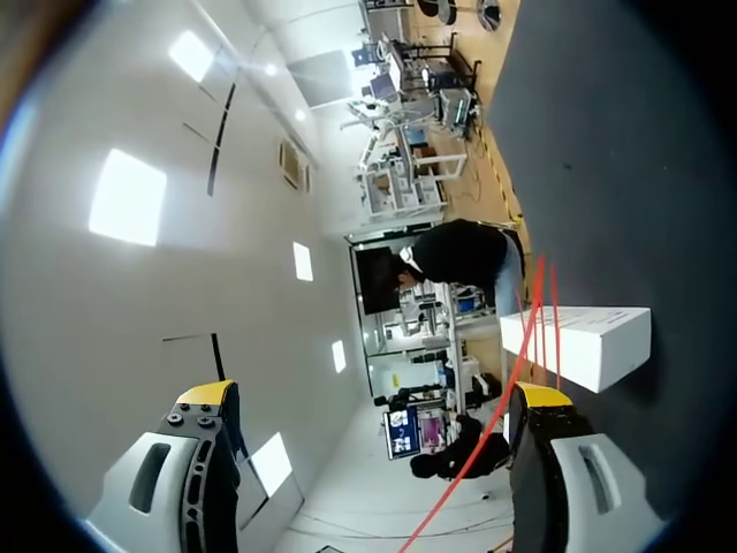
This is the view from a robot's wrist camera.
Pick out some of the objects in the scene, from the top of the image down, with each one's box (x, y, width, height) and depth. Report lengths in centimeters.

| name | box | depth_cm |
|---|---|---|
| computer monitor | [370, 73, 27, 26] | 170.7 |
| white desk | [396, 124, 72, 58] | 266.5 |
| computer monitor | [355, 247, 46, 69] | 227.7 |
| white desk | [435, 283, 65, 131] | 180.7 |
| computer monitor | [383, 407, 37, 53] | 220.2 |
| computer monitor | [418, 409, 29, 44] | 220.8 |

